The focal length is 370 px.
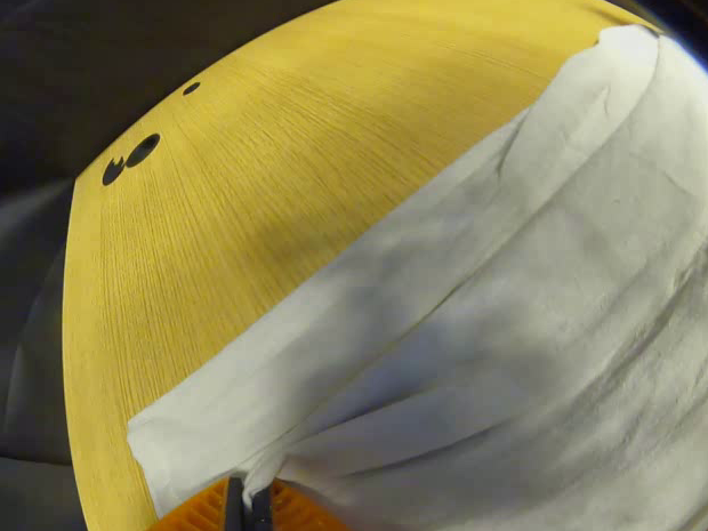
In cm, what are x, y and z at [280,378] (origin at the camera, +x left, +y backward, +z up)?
(2.9, -13.9, -5.2)

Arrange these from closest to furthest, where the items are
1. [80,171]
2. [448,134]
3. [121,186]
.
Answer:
[448,134] → [121,186] → [80,171]

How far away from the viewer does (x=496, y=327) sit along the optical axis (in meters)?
0.125

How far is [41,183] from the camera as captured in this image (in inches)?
15.61

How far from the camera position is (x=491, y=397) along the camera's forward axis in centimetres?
11.3

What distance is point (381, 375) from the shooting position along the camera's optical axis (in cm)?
12.7

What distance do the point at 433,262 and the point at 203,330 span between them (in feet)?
0.401

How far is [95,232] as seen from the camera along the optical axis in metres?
0.300

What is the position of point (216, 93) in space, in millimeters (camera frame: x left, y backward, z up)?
(139, -358, 232)

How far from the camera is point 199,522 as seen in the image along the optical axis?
82 millimetres

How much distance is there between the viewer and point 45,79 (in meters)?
0.263

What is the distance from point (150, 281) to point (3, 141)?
1.201 feet

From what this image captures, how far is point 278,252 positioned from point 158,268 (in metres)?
0.098

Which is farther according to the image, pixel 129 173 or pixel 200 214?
pixel 129 173

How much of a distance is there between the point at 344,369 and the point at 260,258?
8.8 cm

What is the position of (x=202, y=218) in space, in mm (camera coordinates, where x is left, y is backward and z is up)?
(100, -232, 39)

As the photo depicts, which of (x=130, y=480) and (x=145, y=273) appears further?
(x=145, y=273)

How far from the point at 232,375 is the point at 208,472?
52mm

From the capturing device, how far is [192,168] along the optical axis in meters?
0.278

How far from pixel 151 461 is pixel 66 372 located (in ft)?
0.472

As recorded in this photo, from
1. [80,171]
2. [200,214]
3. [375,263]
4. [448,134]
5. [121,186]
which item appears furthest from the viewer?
[80,171]

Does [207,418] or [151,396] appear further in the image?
[151,396]

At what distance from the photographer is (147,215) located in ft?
0.874
